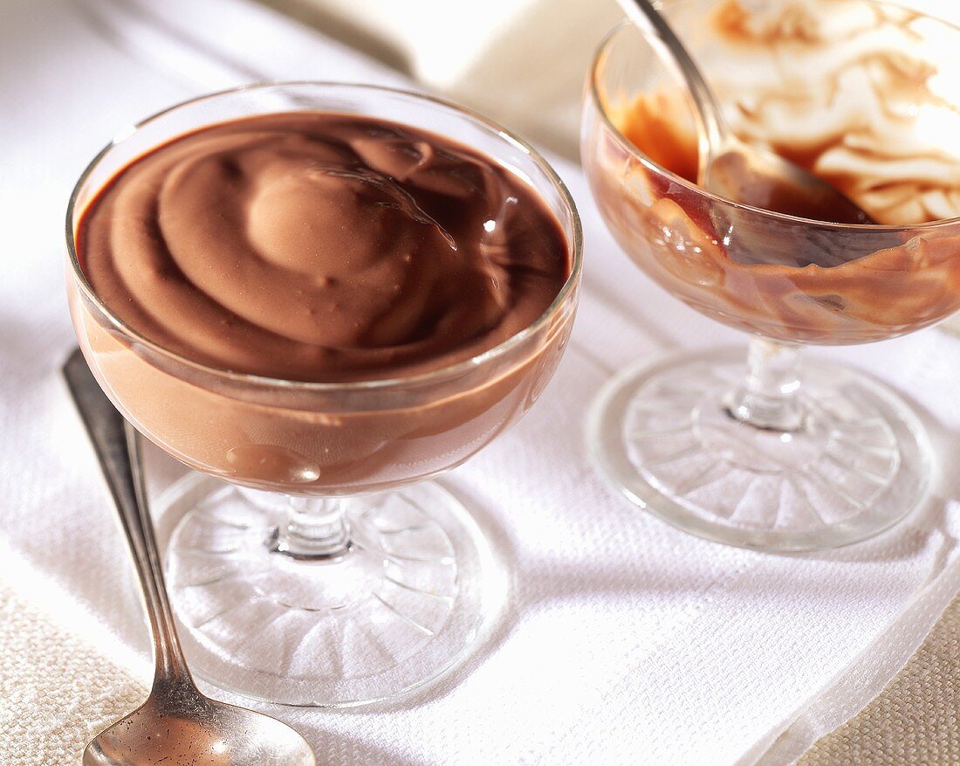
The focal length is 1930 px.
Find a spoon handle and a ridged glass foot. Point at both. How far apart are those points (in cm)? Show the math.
Spoon handle: pixel (130, 507), depth ≈ 37.3 cm
Ridged glass foot: pixel (755, 465), depth ≈ 40.9 cm
Offset across the image ≈ 12.6 cm
Depth offset = 40.9 - 37.3 = 3.6 cm
Straight-line distance = sqrt(offset across the image^2 + depth offset^2) = sqrt(12.6^2 + 3.6^2) = 13.1 cm
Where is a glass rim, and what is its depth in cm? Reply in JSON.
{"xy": [339, 383], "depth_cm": 30.4}
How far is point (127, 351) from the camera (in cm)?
31.3
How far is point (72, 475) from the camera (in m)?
0.382
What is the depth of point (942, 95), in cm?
41.6
